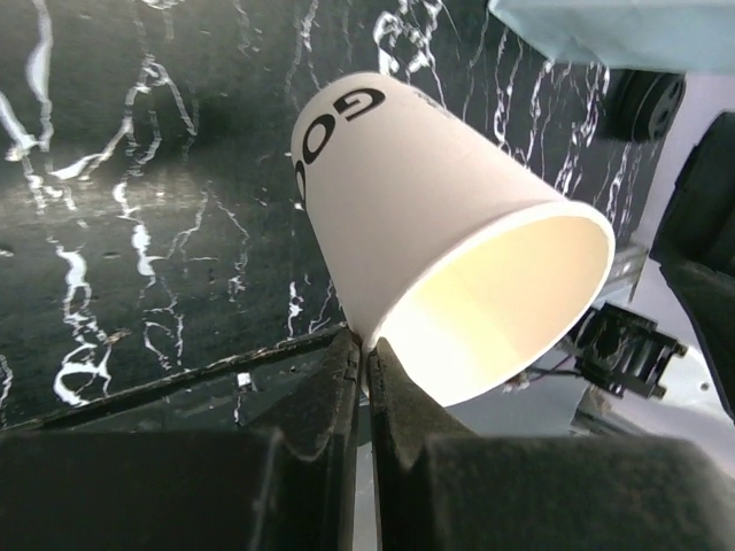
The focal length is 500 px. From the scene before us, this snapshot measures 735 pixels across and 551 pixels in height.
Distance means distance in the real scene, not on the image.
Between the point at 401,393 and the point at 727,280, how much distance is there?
0.549ft

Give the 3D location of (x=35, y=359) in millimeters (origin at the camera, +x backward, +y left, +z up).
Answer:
(-246, 166, -42)

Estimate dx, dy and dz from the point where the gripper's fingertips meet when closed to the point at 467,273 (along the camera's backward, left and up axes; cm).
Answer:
(-4.6, -4.1, 2.0)

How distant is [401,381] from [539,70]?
415 mm

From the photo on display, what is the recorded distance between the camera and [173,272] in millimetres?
278

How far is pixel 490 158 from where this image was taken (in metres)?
0.139

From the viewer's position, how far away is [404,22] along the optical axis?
32.0 centimetres

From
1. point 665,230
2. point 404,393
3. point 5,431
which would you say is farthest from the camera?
point 5,431

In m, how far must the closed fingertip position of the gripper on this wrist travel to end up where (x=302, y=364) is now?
0.232

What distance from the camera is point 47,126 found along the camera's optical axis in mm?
216

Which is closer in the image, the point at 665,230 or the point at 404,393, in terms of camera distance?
the point at 404,393

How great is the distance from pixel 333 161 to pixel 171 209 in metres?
0.139

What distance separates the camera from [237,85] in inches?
10.38

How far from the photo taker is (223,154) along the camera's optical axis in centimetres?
27.3

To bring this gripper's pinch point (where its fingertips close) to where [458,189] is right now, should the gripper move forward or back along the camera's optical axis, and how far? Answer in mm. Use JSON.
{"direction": "back", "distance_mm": 22}

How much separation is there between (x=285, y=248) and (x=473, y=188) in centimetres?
21.2

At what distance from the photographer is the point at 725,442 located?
70.4 cm

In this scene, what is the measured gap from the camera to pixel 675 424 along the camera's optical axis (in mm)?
770

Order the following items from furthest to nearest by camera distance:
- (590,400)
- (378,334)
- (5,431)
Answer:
(590,400)
(5,431)
(378,334)

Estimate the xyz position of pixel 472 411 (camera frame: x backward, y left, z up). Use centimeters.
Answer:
(-57.6, -12.3, -15.9)

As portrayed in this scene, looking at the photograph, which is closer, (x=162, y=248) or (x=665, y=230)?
(x=665, y=230)

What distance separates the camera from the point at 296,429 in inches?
2.95

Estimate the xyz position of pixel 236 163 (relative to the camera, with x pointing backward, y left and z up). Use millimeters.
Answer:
(-279, 74, 63)

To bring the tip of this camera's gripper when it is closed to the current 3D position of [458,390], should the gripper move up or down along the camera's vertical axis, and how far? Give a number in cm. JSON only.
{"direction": "down", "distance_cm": 2.2}

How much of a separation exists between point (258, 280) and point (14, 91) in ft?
0.521

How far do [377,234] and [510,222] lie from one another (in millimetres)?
35

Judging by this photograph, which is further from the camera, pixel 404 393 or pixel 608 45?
pixel 608 45
